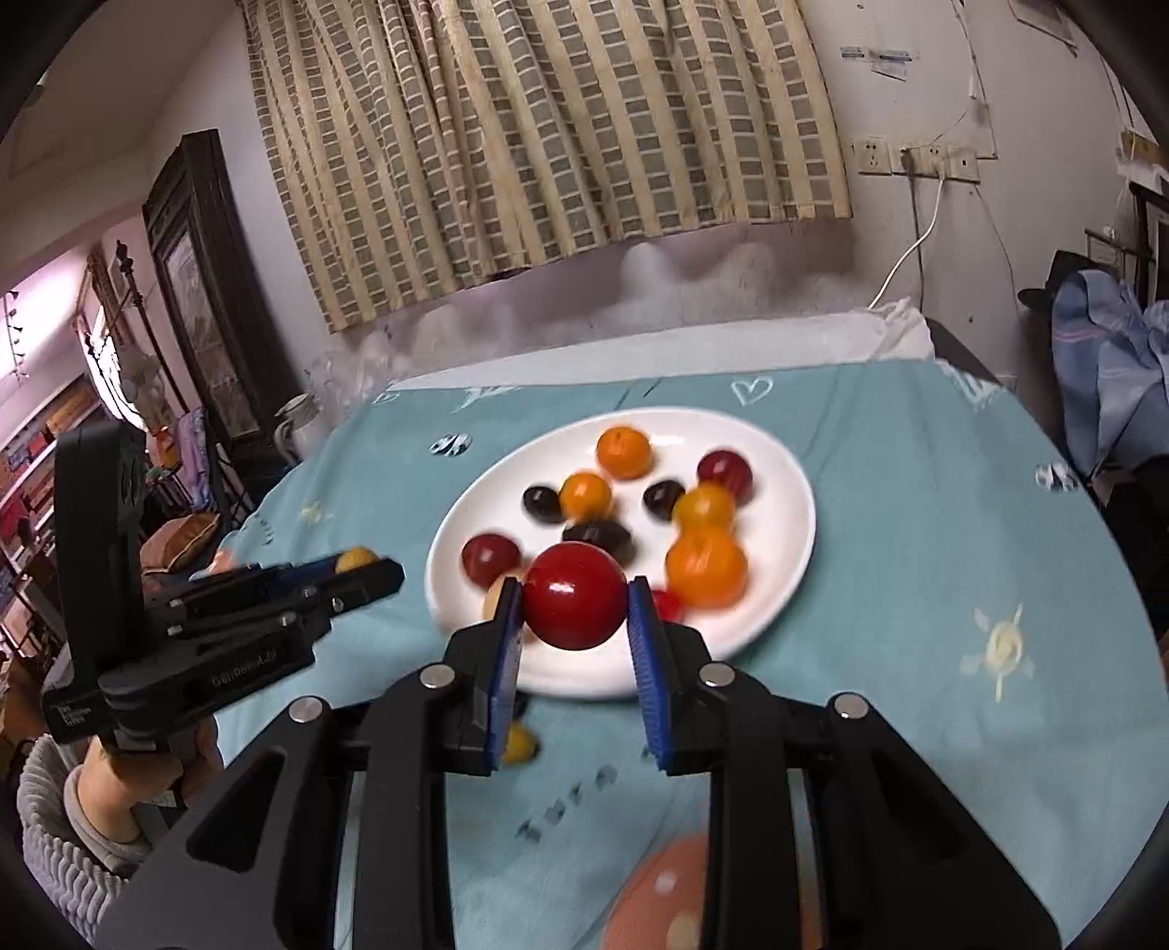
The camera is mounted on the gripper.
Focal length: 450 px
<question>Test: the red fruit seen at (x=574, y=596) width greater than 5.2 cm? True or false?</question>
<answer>false</answer>
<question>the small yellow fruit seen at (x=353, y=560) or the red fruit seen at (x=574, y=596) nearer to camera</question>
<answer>red fruit</answer>
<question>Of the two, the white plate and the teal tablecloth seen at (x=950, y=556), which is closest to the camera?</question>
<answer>teal tablecloth</answer>
